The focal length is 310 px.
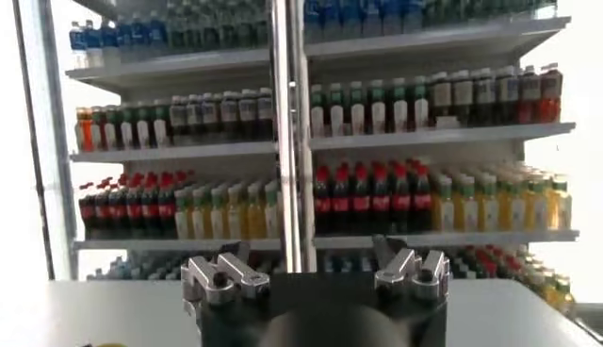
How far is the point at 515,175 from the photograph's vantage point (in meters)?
1.049

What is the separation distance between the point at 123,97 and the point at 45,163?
83.4 centimetres

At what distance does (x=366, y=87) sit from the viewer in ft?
3.675

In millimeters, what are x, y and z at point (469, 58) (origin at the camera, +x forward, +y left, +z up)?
(1309, -695, 498)

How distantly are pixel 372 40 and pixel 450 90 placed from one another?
0.319m

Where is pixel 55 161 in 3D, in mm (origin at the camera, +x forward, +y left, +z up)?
(1946, 1570, 96)

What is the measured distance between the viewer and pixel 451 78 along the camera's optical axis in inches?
41.85

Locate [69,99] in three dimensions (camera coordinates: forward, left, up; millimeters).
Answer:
(1874, 1427, 469)

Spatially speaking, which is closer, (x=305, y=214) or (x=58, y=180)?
(x=305, y=214)

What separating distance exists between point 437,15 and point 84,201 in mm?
1529

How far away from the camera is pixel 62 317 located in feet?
1.773

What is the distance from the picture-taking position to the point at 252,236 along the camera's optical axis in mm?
1177

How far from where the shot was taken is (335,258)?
1.284 metres

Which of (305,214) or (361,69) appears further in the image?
(361,69)

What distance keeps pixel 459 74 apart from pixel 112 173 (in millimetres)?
1686

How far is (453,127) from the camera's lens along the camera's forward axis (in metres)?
1.077

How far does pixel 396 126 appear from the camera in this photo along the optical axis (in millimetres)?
1097

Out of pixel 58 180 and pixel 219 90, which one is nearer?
pixel 219 90

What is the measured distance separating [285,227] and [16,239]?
2196mm

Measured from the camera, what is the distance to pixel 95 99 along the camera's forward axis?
174.0 centimetres

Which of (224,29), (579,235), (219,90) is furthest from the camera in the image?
(219,90)

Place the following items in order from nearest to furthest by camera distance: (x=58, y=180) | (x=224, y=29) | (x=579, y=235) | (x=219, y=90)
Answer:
1. (x=579, y=235)
2. (x=224, y=29)
3. (x=219, y=90)
4. (x=58, y=180)

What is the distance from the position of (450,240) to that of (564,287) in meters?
0.390
